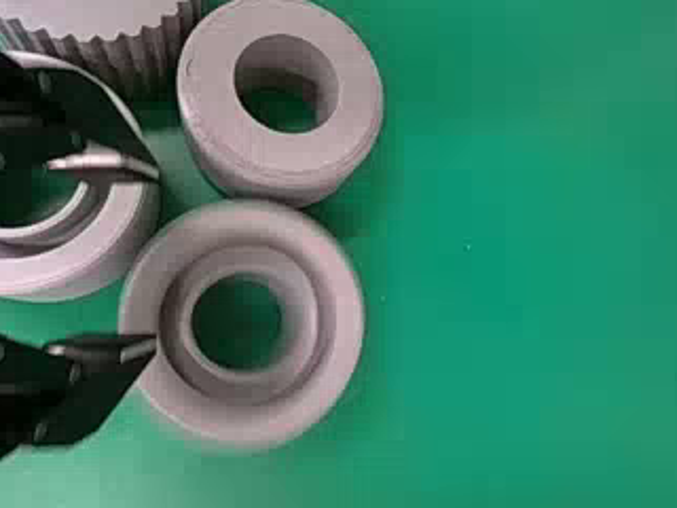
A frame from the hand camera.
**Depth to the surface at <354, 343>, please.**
I'd say 216 millimeters.

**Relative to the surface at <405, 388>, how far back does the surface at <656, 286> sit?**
Something like 55 millimeters.

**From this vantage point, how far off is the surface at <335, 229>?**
Estimated at 266 millimeters.

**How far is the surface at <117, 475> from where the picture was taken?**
Around 222 millimeters.

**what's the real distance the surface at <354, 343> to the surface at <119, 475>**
Close to 132 millimeters.

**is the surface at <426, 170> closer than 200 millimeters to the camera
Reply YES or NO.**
NO

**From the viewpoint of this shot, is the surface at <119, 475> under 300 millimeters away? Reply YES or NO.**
YES

